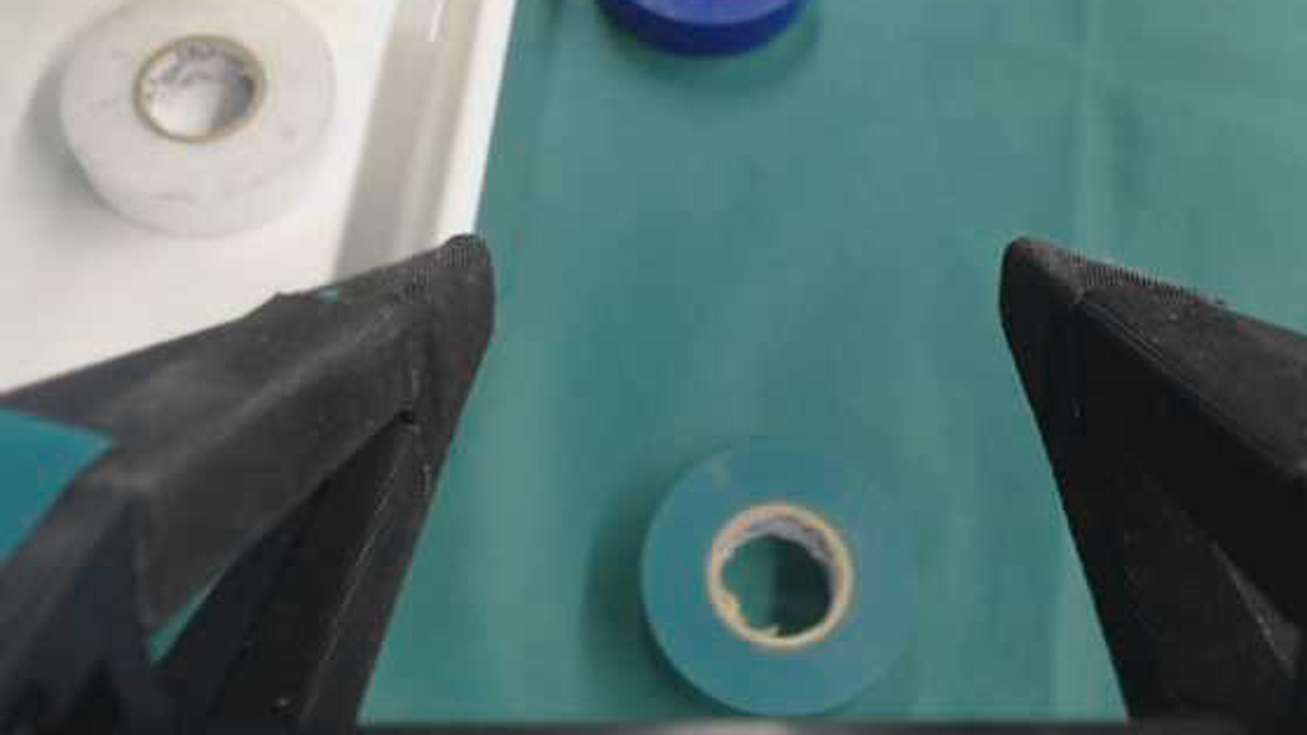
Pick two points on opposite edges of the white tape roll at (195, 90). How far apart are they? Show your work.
Actual span: about 7.5 cm
Opposite edges: (62, 111), (331, 111)
Span in the image = 331 - 62 = 269 px
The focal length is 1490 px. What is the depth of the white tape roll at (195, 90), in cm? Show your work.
Distance = focal length * actual span / span in the image = 1490 * 7.5 / 269 = 41.5 cm
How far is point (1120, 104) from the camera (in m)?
0.49
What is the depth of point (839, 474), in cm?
40.0
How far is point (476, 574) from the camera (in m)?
0.39
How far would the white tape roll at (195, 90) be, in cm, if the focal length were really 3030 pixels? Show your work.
Distance = focal length * actual span / span in the image = 3030 * 7.5 / 269 = 84.5 cm
